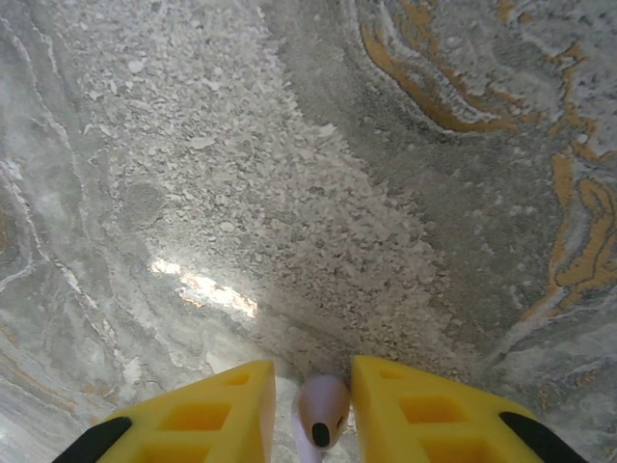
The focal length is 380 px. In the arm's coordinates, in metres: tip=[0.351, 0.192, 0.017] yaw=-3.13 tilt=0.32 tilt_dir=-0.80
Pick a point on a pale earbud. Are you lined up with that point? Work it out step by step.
Pale earbud: at (322, 411)
Going straight down, the gripper lands at: (314, 374)
Error right in the image ≈ 0.004 m
Error up in the image ≈ -0.003 m
Image right, in the arm's axes = (cos(yaw), sin(yaw)) = (cos(-3.13), sin(-3.13)) = (-1.000, -0.012)
Image up, in the arm's axes = (-sin(yaw), cos(yaw)) = (0.012, -1.000)
Move = error right * image right + error up * image up = 0.004 * (-1.000, -0.012) + (-0.003) * (0.012, -1.000) = (-0.004, 0.003) m
Target = tip + move = (0.351, 0.192) + (-0.004, 0.003) = (0.347, 0.195) m
Distance to move = sqrt((-0.004)^2 + 0.003^2) = 0.005 m
Lined up (within 0.02 m)? 0.005 < 0.02, so yes
